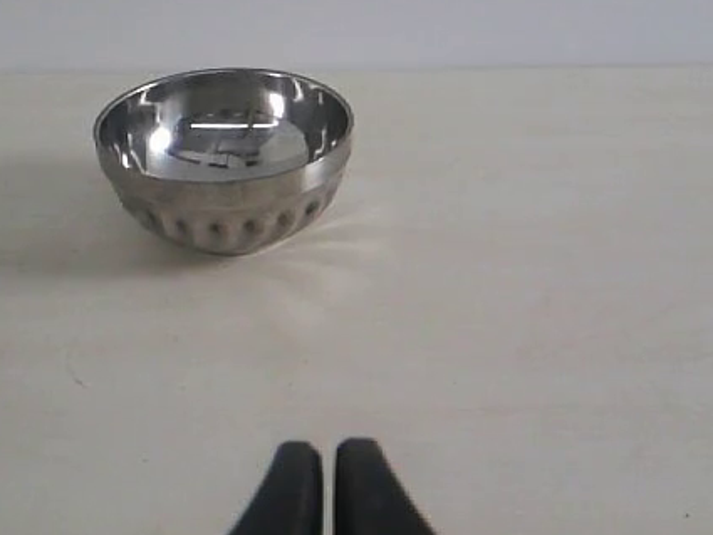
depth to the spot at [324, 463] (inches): 4
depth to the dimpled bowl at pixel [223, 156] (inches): 18
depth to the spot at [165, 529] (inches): 12
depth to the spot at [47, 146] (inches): 22
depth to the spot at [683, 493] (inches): 13
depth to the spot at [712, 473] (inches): 13
